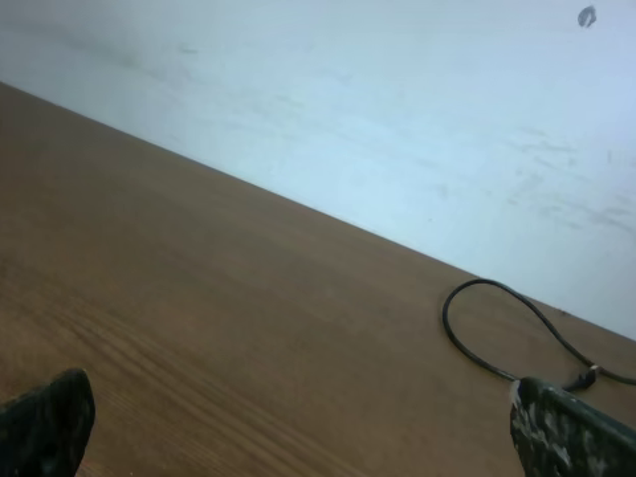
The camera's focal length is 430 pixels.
A string stretched from pixel [57, 244] to pixel [61, 105] would measure 21.0 inches.
The depth of pixel [469, 354] is 17.2 inches.
The distance from the camera to pixel [57, 244] is 16.9 inches.
From the lens, pixel [61, 105] is about 32.5 inches away.
The z-distance from the camera to pixel [13, 346] is 12.1 inches.
